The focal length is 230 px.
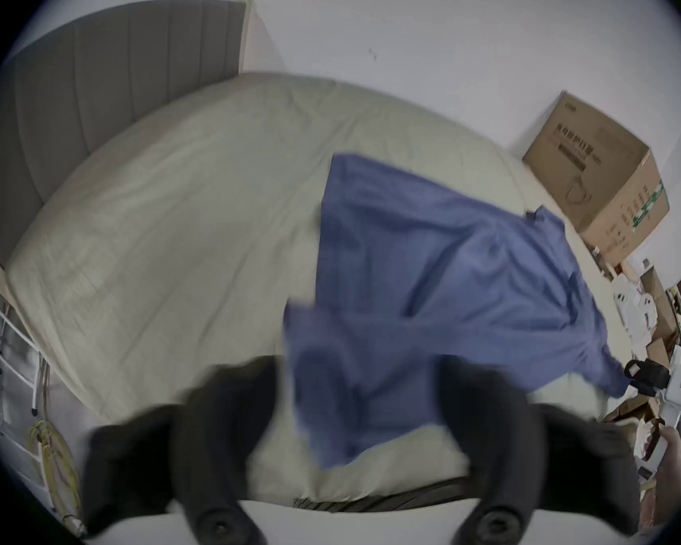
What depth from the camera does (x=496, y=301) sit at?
0.795 ft

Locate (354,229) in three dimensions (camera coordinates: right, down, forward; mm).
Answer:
(16, -49, 259)

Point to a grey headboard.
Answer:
[99, 121]

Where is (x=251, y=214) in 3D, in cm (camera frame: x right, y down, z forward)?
(-10.4, -6.6, 24.6)

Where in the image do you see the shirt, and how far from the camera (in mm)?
(429, 286), 236 mm

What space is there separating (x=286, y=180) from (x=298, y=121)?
236mm

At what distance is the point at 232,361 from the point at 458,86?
120.2 centimetres

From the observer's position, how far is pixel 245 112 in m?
0.418

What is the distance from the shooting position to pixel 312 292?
20.8 cm

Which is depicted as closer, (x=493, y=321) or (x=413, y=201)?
(x=493, y=321)

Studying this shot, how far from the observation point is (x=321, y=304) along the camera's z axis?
0.203 m

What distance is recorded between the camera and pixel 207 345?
16.2cm

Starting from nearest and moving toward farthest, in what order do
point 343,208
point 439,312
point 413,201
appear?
point 439,312
point 343,208
point 413,201

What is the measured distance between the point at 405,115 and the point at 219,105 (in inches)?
22.84

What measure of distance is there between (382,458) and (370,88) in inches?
46.00

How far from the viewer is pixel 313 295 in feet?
0.680

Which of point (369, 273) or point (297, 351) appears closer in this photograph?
point (297, 351)

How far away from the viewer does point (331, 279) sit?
22.0 cm

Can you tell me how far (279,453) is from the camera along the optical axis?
5.25 inches
